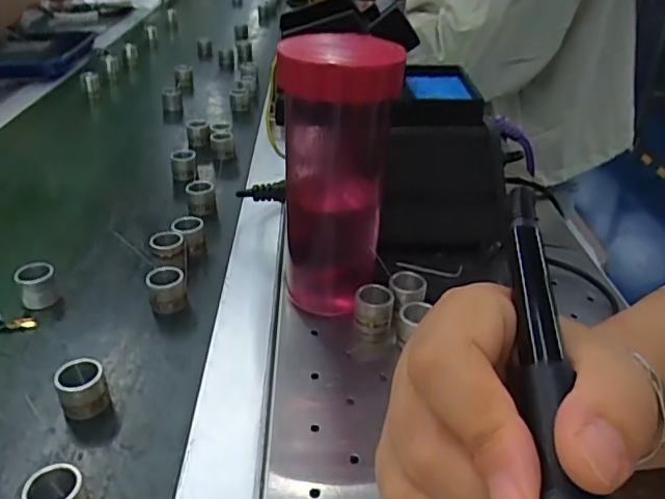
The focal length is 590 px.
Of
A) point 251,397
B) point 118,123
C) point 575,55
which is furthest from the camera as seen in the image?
point 118,123

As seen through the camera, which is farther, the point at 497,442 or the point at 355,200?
the point at 355,200

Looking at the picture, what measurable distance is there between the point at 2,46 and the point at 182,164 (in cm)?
69.6

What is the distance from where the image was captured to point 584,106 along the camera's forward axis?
2.870 ft

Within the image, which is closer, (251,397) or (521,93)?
(251,397)

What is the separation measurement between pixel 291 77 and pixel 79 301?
0.23 m

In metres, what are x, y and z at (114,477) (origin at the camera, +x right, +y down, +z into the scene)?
(-0.107, 0.112, 0.287)

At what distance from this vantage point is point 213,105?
3.117ft

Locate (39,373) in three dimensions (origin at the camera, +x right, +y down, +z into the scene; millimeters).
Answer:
(-174, 74, 348)

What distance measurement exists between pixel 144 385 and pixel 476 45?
594mm

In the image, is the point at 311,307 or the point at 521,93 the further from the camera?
the point at 521,93

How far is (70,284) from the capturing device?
429 mm

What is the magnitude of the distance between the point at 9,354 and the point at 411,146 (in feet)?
0.99

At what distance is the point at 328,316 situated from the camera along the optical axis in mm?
391

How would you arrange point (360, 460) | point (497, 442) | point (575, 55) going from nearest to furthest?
1. point (497, 442)
2. point (360, 460)
3. point (575, 55)

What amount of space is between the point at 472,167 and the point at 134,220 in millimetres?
288

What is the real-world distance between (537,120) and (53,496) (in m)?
0.80

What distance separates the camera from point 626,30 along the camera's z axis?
813mm

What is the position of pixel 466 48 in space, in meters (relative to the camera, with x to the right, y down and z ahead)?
(0.175, -0.264, 0.770)

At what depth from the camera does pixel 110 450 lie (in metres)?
0.30

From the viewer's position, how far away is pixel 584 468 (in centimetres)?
13.1

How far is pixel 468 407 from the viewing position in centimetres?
14.9

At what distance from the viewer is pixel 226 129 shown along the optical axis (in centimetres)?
68.8
